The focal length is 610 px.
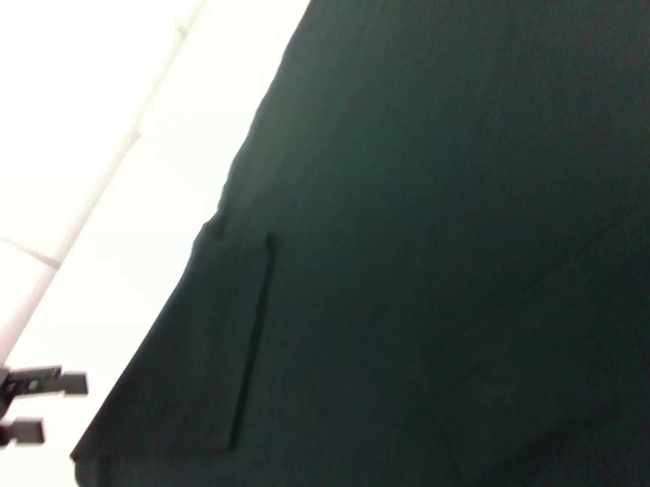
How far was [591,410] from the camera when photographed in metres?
0.273

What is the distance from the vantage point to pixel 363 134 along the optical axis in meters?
0.491

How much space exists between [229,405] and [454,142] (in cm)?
23.9

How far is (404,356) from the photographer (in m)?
0.354

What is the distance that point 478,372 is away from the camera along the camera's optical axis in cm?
31.8

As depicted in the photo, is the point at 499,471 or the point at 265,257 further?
the point at 265,257

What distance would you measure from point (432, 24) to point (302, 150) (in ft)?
0.488

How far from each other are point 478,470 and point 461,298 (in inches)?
3.72

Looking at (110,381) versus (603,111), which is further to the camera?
(110,381)

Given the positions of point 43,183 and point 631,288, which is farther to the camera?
point 43,183

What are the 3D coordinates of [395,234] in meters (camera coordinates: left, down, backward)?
(-0.043, -0.007, -0.409)

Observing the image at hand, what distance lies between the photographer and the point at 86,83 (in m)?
0.828

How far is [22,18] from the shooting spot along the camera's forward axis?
770 mm

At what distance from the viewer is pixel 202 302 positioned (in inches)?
20.36

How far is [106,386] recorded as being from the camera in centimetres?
55.5

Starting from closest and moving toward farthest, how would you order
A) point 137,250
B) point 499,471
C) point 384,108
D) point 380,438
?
point 499,471
point 380,438
point 384,108
point 137,250

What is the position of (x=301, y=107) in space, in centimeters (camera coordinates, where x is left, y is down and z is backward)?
(2.8, -13.0, -57.7)

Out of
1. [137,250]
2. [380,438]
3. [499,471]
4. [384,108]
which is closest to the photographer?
[499,471]

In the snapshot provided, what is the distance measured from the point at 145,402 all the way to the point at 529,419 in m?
0.321

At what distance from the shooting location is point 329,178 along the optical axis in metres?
0.491

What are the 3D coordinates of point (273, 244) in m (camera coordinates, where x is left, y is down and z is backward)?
(0.046, -0.001, -0.494)

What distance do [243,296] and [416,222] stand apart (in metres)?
0.161

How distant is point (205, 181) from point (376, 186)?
0.246 meters
